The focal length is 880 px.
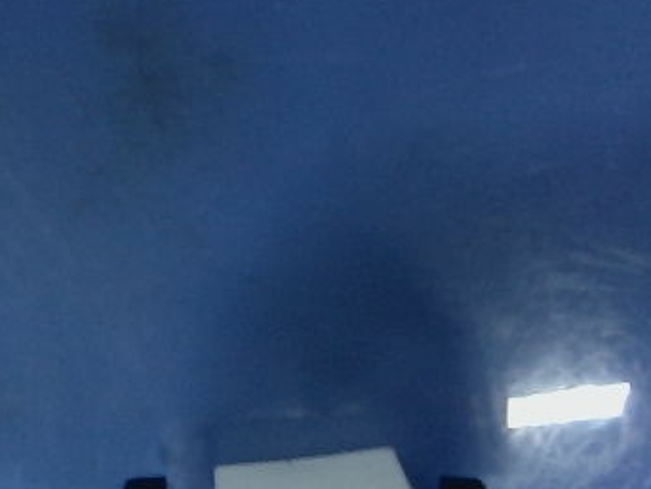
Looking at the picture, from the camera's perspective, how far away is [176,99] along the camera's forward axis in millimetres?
150

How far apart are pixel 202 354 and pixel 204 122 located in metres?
0.042

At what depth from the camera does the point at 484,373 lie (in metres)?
0.165

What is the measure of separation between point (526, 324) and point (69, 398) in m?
0.084

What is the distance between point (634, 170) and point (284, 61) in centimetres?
6.5

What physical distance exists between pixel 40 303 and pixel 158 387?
26mm

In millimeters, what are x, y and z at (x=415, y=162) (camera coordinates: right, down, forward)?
(16, -14, 157)

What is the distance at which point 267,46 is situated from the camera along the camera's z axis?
15.1 centimetres

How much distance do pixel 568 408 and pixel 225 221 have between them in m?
0.072

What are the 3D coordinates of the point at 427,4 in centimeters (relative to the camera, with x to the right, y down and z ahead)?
(1.7, -4.1, 15.2)

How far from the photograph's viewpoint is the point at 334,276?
159 millimetres

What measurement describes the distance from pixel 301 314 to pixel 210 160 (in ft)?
0.106

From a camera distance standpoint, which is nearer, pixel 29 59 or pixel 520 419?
pixel 29 59

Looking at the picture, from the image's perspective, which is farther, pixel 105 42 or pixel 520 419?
pixel 520 419

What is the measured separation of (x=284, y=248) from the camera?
0.157 meters

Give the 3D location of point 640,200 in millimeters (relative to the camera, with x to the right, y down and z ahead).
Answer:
(56, -8, 163)

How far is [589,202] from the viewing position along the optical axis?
16.2 cm

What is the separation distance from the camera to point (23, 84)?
0.147 meters

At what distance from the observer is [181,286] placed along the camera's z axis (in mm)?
156

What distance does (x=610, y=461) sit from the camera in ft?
0.562
